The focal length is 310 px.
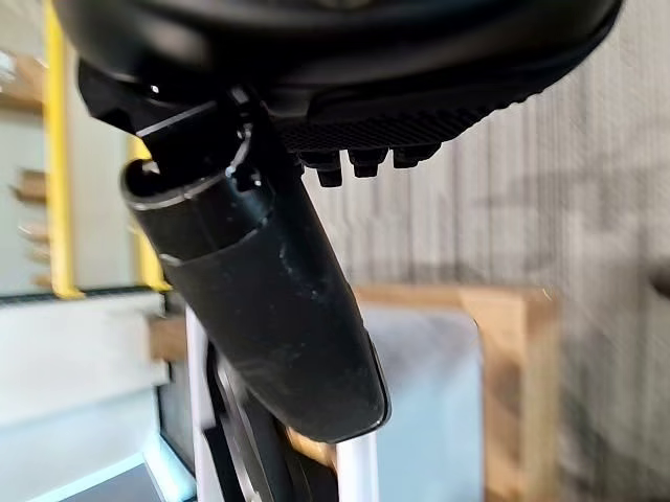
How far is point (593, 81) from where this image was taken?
52.5 cm

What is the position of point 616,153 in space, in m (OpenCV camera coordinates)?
(0.463, -0.175, 0.509)

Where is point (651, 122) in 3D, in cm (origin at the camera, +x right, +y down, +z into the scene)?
(49.2, -21.2, 47.5)

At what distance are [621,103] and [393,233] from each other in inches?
19.11

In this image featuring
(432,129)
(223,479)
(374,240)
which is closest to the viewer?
(432,129)

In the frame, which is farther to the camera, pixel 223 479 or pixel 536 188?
pixel 536 188

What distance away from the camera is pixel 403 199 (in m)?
0.809

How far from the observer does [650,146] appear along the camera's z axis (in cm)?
47.7

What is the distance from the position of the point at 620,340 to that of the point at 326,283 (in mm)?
655

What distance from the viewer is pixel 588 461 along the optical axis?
0.542 m

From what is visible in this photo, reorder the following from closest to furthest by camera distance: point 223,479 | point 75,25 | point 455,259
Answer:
point 75,25
point 223,479
point 455,259

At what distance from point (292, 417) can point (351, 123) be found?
0.074 meters

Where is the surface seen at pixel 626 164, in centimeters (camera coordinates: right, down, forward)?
(47.1, -15.4, 49.9)

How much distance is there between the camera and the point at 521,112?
60.5 cm

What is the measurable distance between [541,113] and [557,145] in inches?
2.73

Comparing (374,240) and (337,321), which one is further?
(374,240)

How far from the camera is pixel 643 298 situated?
0.487 metres

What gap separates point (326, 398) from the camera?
8.1cm

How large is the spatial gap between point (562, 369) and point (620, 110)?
17.50 inches

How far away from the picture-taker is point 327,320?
0.070m

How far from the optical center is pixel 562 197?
0.563 meters

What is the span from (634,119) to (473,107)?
654 mm

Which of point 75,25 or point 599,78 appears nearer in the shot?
point 75,25
